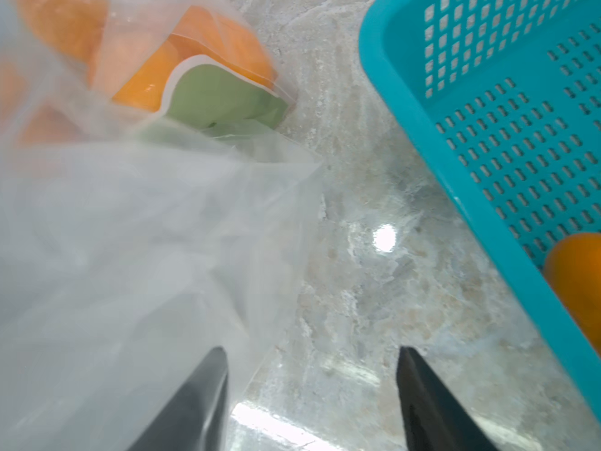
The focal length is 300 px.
Moving straight along its axis, the tool tip reaches the level of the teal basket located at [537, 47] after 211 mm.
The sideways correction needed to align the end effector with the teal basket located at [537, 47] is 179 mm to the right.
In the tool frame, the teal basket located at [537, 47]'s up/down displacement from the approach line is 73 mm up.
